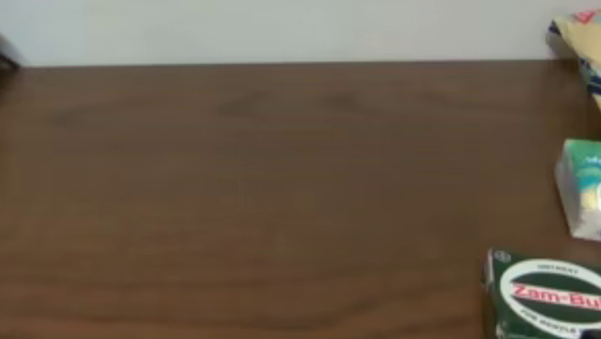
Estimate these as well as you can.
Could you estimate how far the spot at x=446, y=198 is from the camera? About 0.447 metres.
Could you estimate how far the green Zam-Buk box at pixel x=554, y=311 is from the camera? About 0.322 metres.
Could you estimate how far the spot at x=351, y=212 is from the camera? About 0.427 metres.
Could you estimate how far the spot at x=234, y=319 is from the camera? About 0.340 metres.
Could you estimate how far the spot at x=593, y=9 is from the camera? About 0.628 metres.
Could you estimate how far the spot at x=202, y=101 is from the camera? About 0.550 metres.
